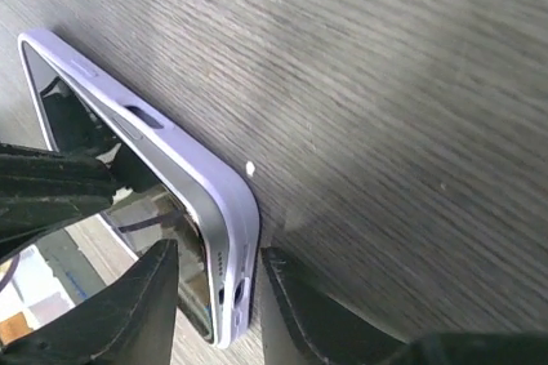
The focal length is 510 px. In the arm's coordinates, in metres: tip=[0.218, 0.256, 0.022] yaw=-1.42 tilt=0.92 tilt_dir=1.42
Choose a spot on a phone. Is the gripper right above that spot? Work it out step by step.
Phone: at (179, 194)
Spot straight below the gripper: (216, 255)
Gap right in the image ~ -0.009 m
Gap up in the image ~ 0.020 m
Image right, in the arm's axes = (cos(yaw), sin(yaw)) = (cos(-1.42), sin(-1.42)) = (0.150, -0.989)
Image up, in the arm's axes = (-sin(yaw), cos(yaw)) = (0.989, 0.150)
Move = gap right * image right + gap up * image up = -0.009 * (0.150, -0.989) + 0.020 * (0.989, 0.150) = (0.018, 0.012) m
Goal = tip + move = (0.218, 0.256) + (0.018, 0.012) = (0.236, 0.268) m
Distance to move = sqrt(0.018**2 + 0.012**2) = 0.022 m
Lined up (within 0.02 m)? 0.022 >= 0.02, so no
